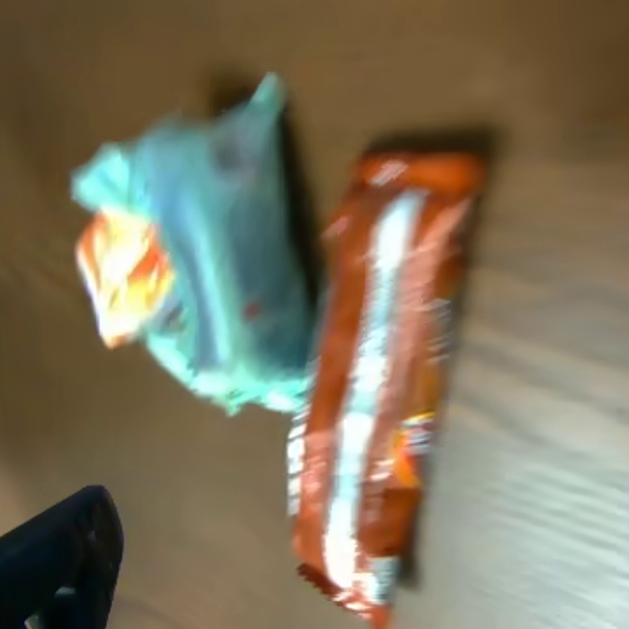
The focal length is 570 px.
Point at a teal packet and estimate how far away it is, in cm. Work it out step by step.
Pixel: (193, 177)
Opposite edges: (175, 119), (212, 398)
Size in pixels = √((212 − 175)² + (398 − 119)²) = 281 px
Actual size ≈ 10.4 cm
Distance = focal length × actual size / size in pixels = 570 × 10.4 / 281 = 21.1 cm
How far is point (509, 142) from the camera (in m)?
0.171
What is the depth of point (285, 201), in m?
0.219
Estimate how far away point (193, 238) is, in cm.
19.2
